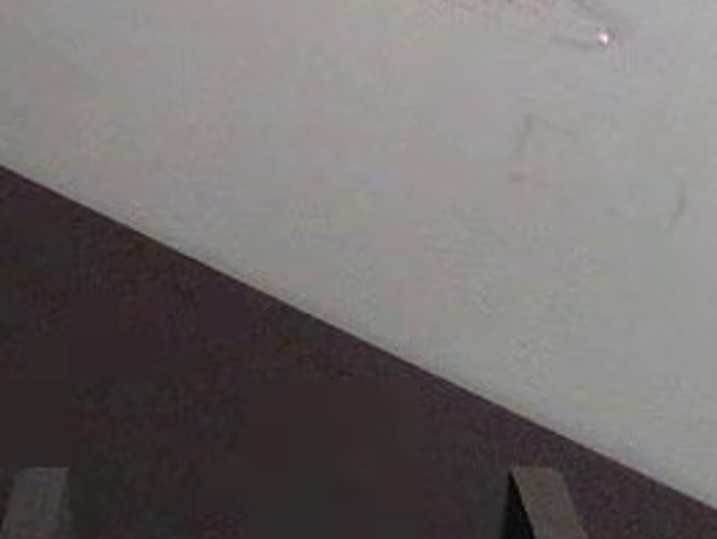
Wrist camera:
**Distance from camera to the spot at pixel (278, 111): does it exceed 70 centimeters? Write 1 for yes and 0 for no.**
0

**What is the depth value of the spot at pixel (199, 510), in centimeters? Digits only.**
33.3

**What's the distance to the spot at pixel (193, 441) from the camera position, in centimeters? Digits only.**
35.4

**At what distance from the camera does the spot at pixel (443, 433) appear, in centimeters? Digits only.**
41.6

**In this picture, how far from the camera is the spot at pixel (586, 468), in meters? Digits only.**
0.435

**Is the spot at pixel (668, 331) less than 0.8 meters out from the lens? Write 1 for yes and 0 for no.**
1

